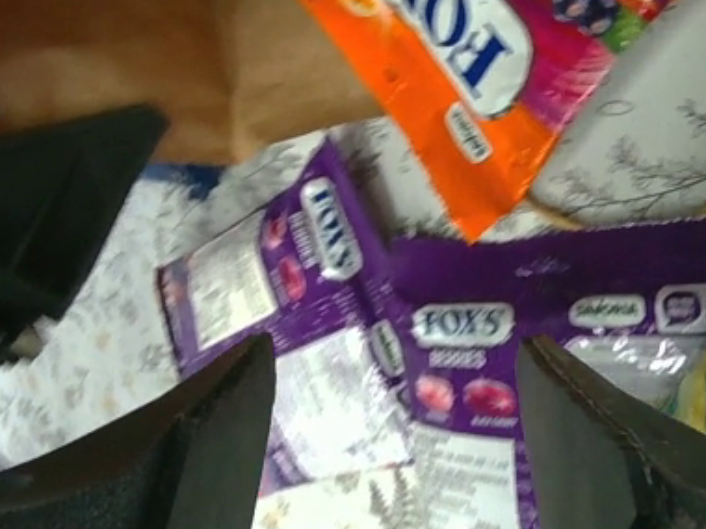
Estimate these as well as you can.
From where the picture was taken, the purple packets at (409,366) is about 26.3 cm away.
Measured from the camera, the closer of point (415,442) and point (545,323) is point (545,323).
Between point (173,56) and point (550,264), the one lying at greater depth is point (173,56).
